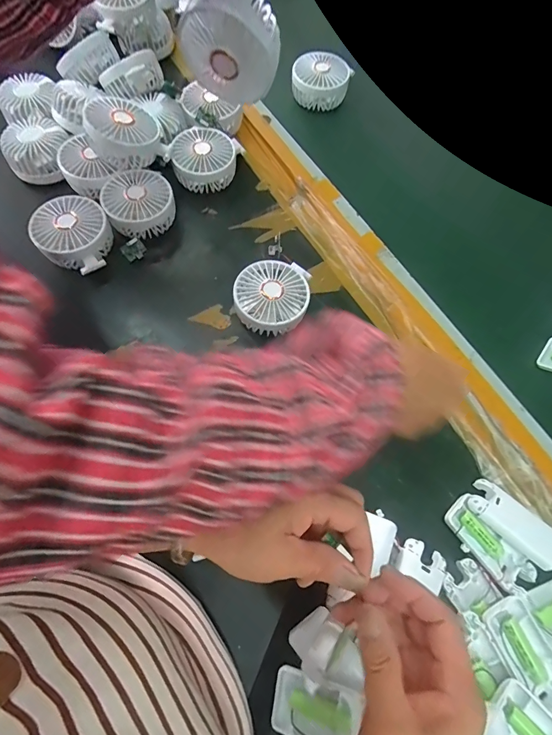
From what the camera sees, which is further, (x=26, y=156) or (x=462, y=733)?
(x=26, y=156)

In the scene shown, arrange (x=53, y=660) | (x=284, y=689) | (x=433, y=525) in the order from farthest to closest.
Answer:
(x=433, y=525)
(x=284, y=689)
(x=53, y=660)

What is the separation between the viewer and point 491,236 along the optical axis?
0.57 metres

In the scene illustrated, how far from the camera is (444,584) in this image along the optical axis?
0.35 meters

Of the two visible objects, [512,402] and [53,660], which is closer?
[53,660]

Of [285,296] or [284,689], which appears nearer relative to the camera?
[284,689]

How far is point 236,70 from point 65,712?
0.46m

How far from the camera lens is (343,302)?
48.2cm

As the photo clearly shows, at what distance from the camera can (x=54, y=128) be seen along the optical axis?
508mm

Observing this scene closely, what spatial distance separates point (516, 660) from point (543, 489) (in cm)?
16.0

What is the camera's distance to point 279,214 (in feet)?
1.72

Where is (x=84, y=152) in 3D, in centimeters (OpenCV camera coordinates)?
(-24.9, -28.0, 47.7)

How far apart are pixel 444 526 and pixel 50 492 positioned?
0.38 m

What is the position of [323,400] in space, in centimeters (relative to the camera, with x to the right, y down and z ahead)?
(2.3, 1.6, 18.0)

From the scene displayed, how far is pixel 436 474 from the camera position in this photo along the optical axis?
40.6 centimetres

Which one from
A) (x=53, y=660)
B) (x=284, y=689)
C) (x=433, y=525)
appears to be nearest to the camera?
(x=53, y=660)

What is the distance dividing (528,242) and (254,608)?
0.62 m

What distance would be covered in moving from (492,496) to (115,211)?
21.75 inches

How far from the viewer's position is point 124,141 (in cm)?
44.7

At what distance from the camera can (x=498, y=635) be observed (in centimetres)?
32.3

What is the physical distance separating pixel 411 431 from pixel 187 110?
55.5cm

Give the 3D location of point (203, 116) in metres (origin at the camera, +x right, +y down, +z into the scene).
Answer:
(-0.101, -0.353, 0.515)

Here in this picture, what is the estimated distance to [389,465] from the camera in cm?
40.2
